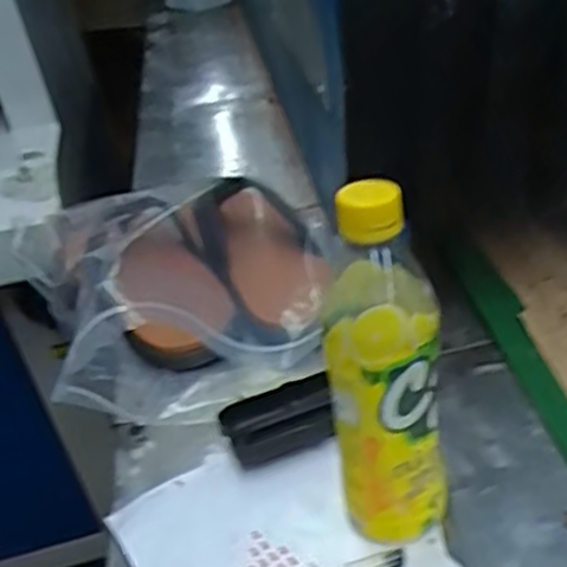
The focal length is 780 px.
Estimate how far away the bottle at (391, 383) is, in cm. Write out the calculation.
Edges: (375, 179), (389, 546)
Actual span ≈ 20.0 cm
Span in pixels = √((389 − 375)² + (546 − 179)²) = 367 px
Distance = focal length × actual span ÷ span in pixels = 780 × 20.0 ÷ 367 = 42.5 cm
